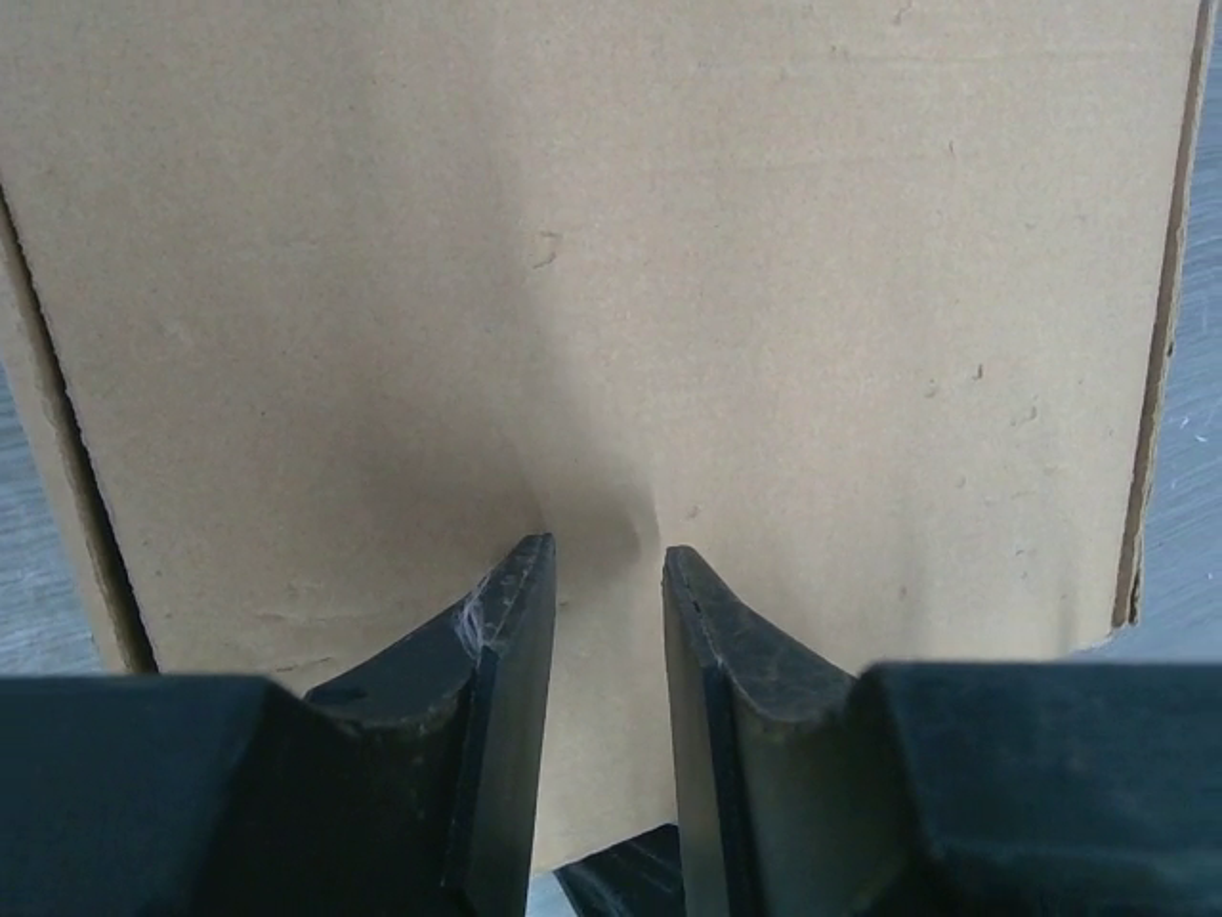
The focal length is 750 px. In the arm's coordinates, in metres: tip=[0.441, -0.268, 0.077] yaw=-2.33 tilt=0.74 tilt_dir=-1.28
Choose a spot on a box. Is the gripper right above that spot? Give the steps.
Box: at (388, 291)
Going straight down, the gripper lands at: (586, 535)
Offset right in the image ≈ -0.036 m
Offset up in the image ≈ 0.050 m
Image right, in the arm's axes = (cos(yaw), sin(yaw)) = (cos(-2.33), sin(-2.33)) = (-0.688, -0.725)
Image up, in the arm's axes = (-sin(yaw), cos(yaw)) = (0.725, -0.688)
Move = offset right * image right + offset up * image up = -0.036 * (-0.688, -0.725) + 0.050 * (0.725, -0.688) = (0.061, -0.008) m
Goal = tip + move = (0.441, -0.268) + (0.061, -0.008) = (0.502, -0.276) m
Length of the move = sqrt(0.061^2 + (-0.008)^2) = 0.062 m
Lined up (within 0.02 m)? 0.062 >= 0.02, so no
